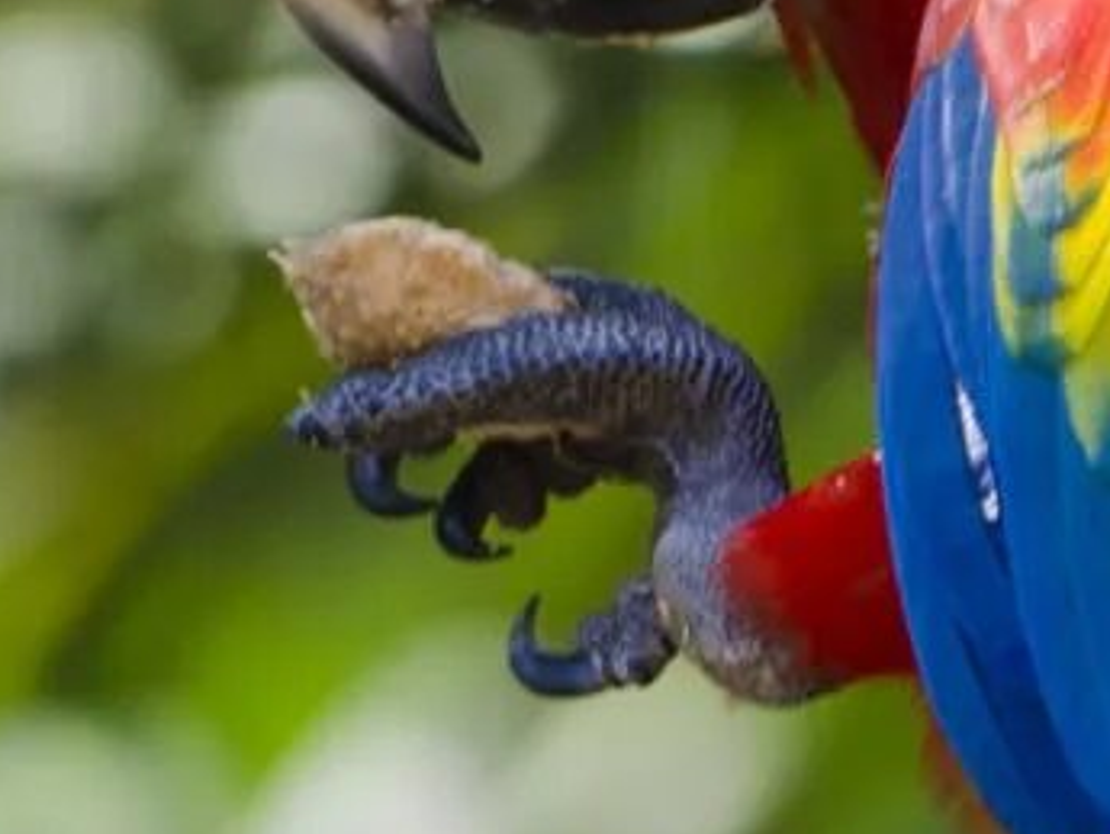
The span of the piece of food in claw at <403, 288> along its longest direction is 29 mm.
